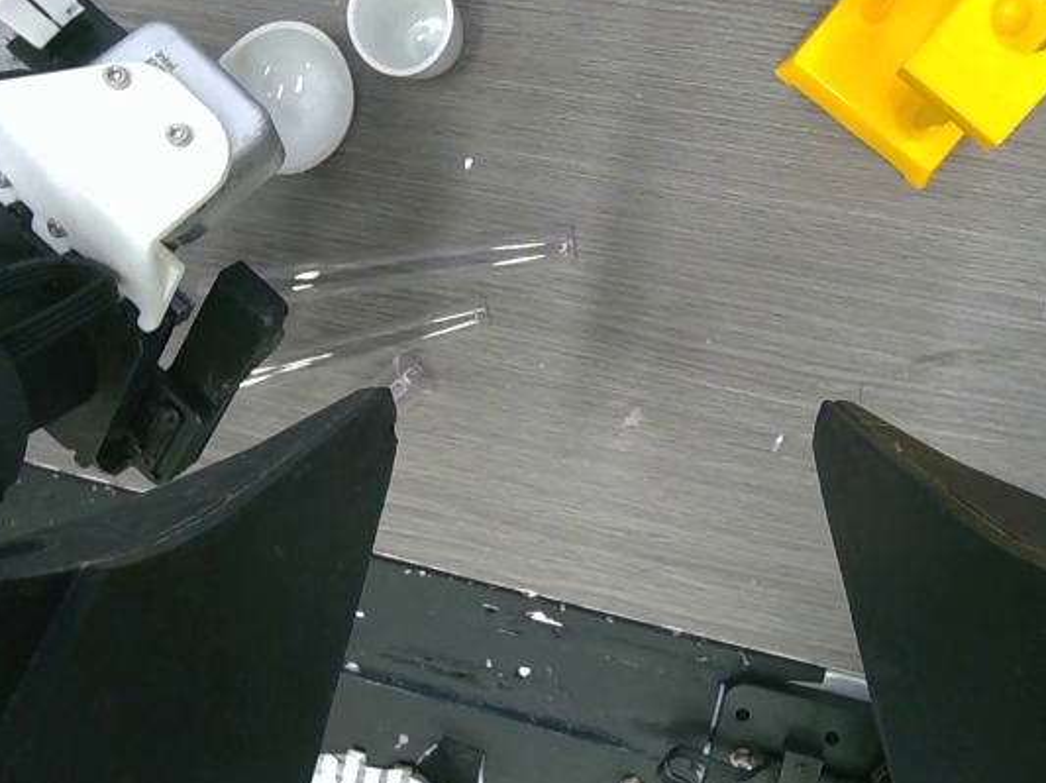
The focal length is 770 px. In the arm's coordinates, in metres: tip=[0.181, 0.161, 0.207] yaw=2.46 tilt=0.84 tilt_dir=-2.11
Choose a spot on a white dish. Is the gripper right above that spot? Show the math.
White dish: pixel (287, 61)
Going straight down, the gripper lands at: (677, 346)
Error right in the image ~ -0.169 m
Error up in the image ~ 0.124 m
Image right, in the arm's axes = (cos(yaw), sin(yaw)) = (cos(2.46), sin(2.46)) = (-0.777, 0.630)
Image up, in the arm's axes = (-sin(yaw), cos(yaw)) = (-0.630, -0.777)
Move = error right * image right + error up * image up = -0.169 * (-0.777, 0.630) + 0.124 * (-0.630, -0.777) = (0.053, -0.203) m
Target = tip + move = (0.181, 0.161) + (0.053, -0.203) = (0.234, -0.042) m
Length of the move = sqrt(0.053**2 + (-0.203)**2) = 0.210 m
Lined up (within 0.02 m)? 0.210 >= 0.02, so no
